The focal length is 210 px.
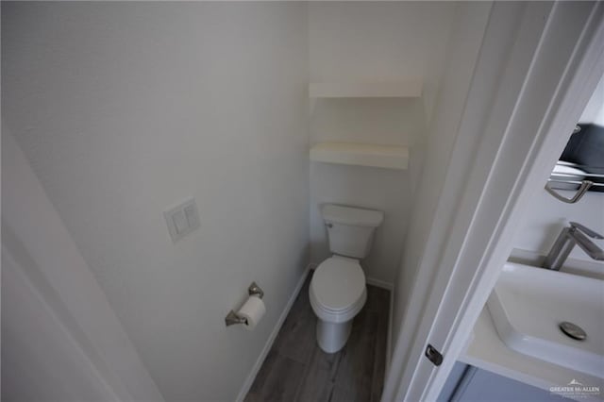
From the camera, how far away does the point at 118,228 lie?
497 millimetres

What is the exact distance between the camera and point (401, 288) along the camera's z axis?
1307 millimetres

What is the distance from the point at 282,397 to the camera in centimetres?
119

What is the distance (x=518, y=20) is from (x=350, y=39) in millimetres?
1155

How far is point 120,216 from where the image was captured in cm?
50

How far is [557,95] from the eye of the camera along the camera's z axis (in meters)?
0.30

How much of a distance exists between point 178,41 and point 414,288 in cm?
95

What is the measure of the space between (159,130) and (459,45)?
1058mm

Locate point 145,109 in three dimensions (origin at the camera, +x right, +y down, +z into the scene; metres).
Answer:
(-0.38, -0.22, 0.52)

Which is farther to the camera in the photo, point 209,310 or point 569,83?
point 209,310

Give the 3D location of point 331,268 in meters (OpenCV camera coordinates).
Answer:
(0.21, 0.48, 1.50)

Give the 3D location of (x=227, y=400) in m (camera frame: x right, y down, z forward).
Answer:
(-0.37, 1.00, 1.05)

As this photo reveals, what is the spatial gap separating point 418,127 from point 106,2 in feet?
4.64

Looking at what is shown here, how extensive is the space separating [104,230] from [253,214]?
58cm

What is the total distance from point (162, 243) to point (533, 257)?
1.58 m

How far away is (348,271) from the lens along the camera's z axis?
1.47 m

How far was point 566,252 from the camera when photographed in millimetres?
898

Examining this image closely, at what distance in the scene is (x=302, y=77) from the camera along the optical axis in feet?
4.25

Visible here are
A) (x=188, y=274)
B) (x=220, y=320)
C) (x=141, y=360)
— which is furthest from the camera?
(x=220, y=320)

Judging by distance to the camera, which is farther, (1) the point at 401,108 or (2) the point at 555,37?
(1) the point at 401,108

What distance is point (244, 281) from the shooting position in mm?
1019

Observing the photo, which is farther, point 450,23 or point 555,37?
point 450,23

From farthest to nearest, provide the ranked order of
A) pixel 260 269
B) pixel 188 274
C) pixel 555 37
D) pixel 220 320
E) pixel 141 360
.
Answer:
pixel 260 269
pixel 220 320
pixel 188 274
pixel 141 360
pixel 555 37
